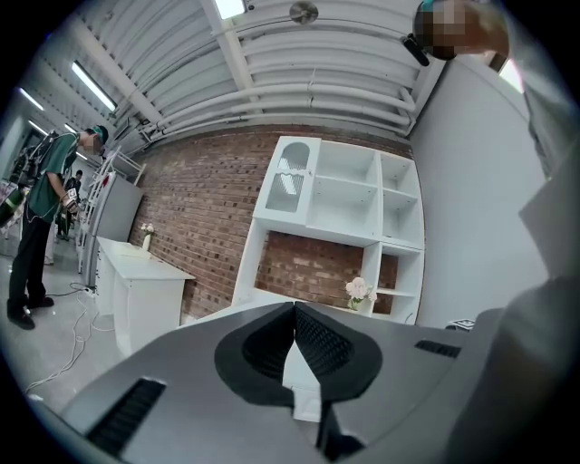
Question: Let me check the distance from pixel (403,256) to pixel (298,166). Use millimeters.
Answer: About 902 mm.

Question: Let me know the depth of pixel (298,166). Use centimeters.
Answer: Close to 80.0 cm.

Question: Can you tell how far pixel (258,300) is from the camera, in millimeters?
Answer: Its depth is about 864 mm.

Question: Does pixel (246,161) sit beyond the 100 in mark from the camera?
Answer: Nope.

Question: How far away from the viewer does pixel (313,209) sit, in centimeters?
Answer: That's 97.5 cm.

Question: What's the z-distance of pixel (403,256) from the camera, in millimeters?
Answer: I'd say 755 mm.

